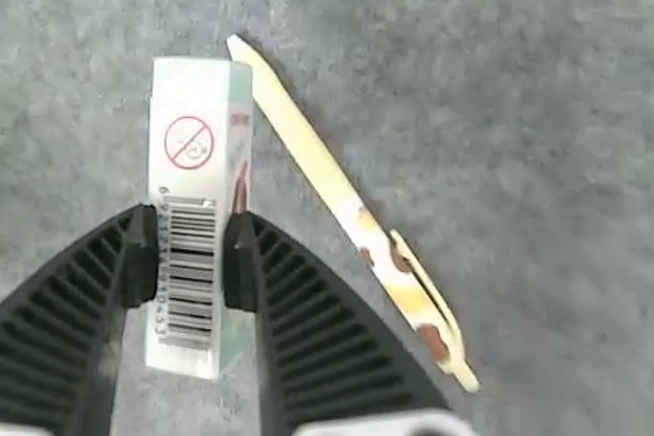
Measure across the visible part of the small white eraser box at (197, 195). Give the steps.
Actual size ≈ 6.5 cm
Edges: (191, 374), (203, 58)
Size in pixels = √((203 - 191)² + (374 - 58)²) = 316 px
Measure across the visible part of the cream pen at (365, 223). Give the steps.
Actual size ≈ 14.5 cm
Edges: (234, 35), (479, 386)
Size in pixels = √((479 - 234)² + (386 - 35)²) = 428 px
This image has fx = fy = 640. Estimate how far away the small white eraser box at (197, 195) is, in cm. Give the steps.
Depth = focal length × actual size / size in pixels = 640 × 6.5 / 316 = 13.2 cm
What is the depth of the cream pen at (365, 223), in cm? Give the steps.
Depth = focal length × actual size / size in pixels = 640 × 14.5 / 428 = 21.7 cm
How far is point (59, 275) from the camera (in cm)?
10.6
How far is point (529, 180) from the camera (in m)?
0.226
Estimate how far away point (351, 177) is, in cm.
22.6
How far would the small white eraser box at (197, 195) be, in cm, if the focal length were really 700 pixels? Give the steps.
Depth = focal length × actual size / size in pixels = 700 × 6.5 / 316 = 14.4 cm
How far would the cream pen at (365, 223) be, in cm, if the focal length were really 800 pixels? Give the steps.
Depth = focal length × actual size / size in pixels = 800 × 14.5 / 428 = 27.1 cm
